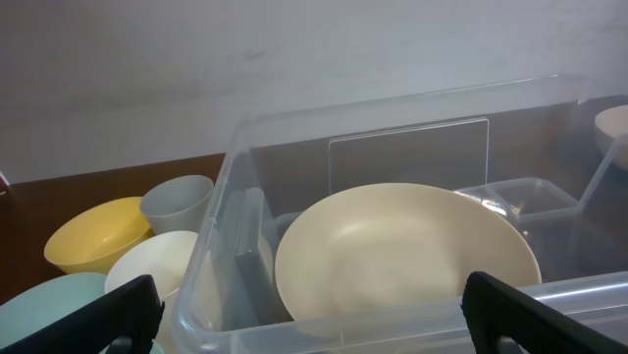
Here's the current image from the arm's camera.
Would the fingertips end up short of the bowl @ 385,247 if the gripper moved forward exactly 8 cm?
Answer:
Yes.
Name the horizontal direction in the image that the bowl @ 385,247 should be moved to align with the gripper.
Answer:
Left.
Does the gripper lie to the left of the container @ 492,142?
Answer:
Yes.
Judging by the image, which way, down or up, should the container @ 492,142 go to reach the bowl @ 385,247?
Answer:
Down.
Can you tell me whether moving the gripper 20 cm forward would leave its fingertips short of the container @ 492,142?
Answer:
Yes.
